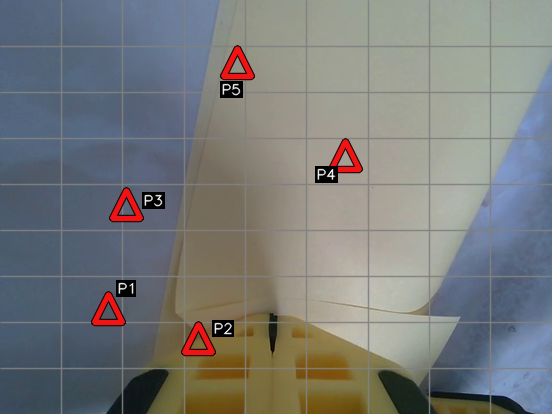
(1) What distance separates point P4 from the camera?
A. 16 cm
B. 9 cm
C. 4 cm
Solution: B
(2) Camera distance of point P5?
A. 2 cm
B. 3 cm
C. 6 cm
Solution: C
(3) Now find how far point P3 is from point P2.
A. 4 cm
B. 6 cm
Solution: A
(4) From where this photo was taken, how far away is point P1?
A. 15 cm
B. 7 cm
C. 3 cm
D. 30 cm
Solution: B
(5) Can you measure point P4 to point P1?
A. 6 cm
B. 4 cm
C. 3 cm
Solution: A
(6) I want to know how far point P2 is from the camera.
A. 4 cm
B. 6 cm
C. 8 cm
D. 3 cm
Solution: C
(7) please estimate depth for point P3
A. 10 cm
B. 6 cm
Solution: B
